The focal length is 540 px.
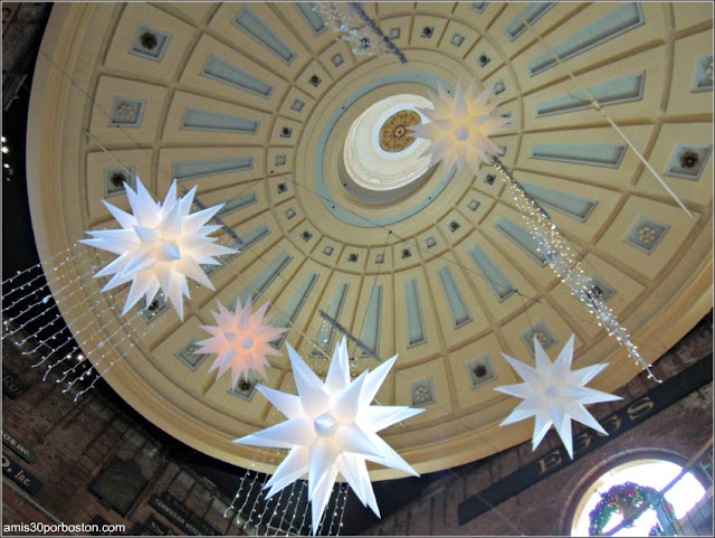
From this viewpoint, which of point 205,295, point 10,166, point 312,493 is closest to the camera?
point 312,493

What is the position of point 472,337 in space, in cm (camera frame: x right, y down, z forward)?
(284, 169, 1345)

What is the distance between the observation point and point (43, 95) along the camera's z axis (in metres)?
9.41

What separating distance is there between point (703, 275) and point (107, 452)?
42.9 ft

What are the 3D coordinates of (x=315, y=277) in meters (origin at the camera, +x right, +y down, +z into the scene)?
(-1.07, 0.23, 13.84)

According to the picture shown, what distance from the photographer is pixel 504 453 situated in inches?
494

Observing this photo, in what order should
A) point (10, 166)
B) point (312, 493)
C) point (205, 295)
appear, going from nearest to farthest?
point (312, 493)
point (10, 166)
point (205, 295)

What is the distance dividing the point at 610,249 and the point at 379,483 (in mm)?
7958

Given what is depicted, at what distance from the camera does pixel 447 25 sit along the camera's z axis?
10.7 meters

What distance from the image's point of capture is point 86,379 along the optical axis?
12734mm

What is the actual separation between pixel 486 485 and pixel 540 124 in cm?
806

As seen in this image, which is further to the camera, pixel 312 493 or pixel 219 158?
pixel 219 158

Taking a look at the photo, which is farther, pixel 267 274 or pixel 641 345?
pixel 267 274

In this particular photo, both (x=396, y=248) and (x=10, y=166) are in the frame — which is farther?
(x=396, y=248)

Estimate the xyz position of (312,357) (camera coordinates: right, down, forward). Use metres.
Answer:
(-1.17, 2.27, 14.00)

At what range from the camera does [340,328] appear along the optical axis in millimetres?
13094

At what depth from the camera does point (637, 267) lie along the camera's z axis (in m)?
11.7

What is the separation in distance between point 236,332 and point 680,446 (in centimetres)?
829

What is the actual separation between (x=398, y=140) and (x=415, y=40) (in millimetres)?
2792

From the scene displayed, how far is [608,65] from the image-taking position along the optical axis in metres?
10.4

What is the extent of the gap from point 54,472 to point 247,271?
5.86 meters

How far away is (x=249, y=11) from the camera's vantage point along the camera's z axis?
34.1 feet

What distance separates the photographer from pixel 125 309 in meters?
8.00
